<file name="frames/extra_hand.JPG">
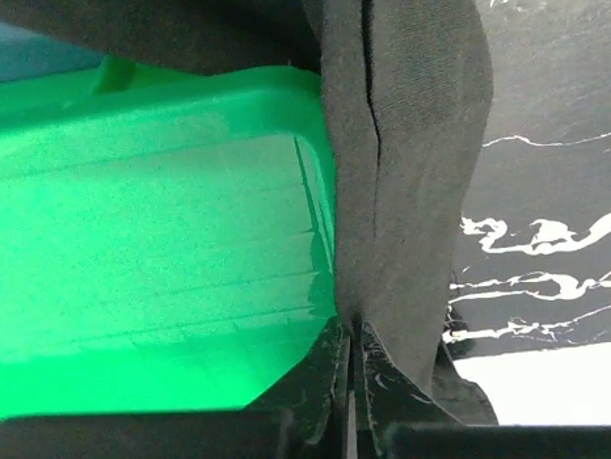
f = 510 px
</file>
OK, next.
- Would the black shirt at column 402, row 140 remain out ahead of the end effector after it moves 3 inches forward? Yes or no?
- No.
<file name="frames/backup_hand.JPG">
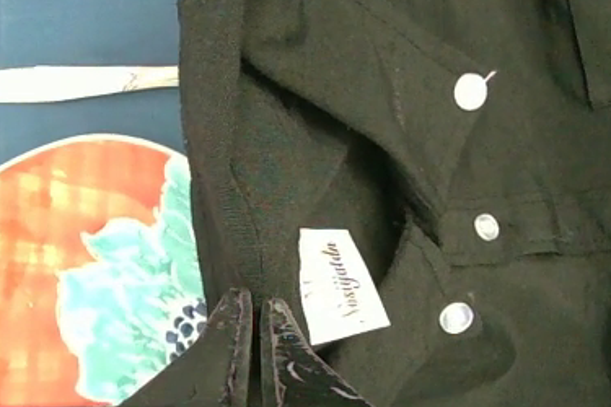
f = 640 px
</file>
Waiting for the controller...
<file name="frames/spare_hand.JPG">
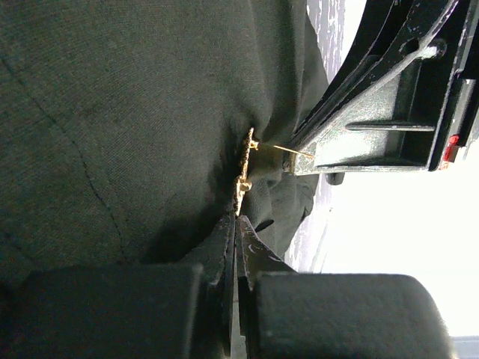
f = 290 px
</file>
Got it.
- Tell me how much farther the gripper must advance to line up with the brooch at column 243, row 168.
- 0.8 inches.
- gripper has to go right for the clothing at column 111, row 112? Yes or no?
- No.
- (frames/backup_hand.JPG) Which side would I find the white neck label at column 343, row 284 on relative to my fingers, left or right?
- Right.
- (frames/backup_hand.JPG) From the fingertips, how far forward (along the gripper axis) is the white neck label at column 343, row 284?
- 0.6 inches.
